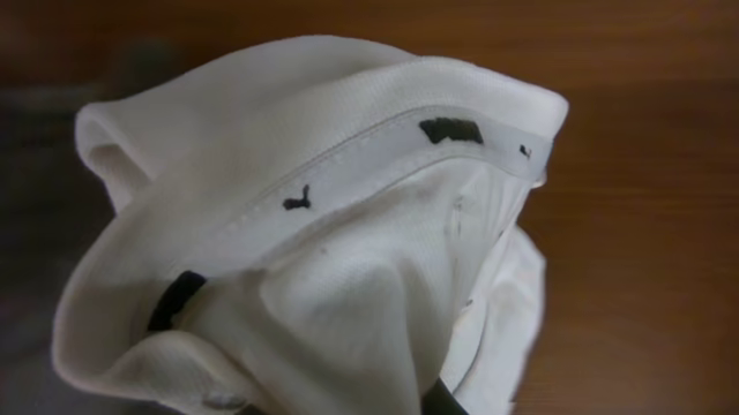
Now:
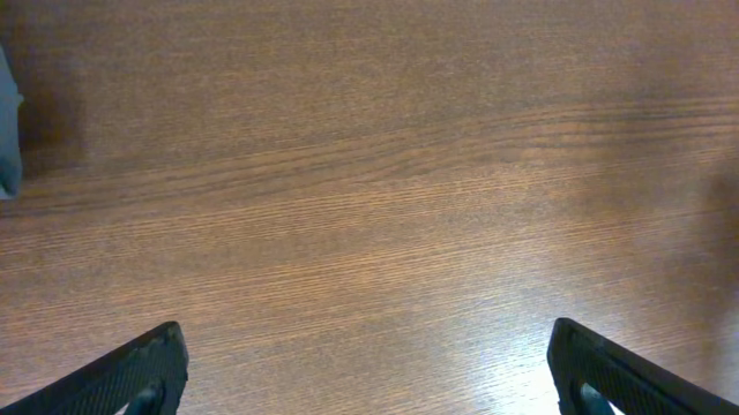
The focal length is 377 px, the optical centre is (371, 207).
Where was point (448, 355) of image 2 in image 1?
out of view
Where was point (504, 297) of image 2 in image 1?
out of view
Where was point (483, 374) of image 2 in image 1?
out of view
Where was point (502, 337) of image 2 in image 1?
out of view
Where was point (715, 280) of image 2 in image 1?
out of view
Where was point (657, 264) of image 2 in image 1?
out of view
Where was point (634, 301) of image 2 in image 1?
out of view
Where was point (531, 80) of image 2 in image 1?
out of view
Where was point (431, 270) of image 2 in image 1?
out of view
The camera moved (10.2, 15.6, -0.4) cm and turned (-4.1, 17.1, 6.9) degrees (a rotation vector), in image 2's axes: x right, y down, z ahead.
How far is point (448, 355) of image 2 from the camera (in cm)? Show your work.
Match in image 1: out of view, so can't triangulate
Depth by eye ≈ 27.2 cm
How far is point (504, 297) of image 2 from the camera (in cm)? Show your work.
Match in image 1: out of view, so can't triangulate
Depth by eye ≈ 28.5 cm
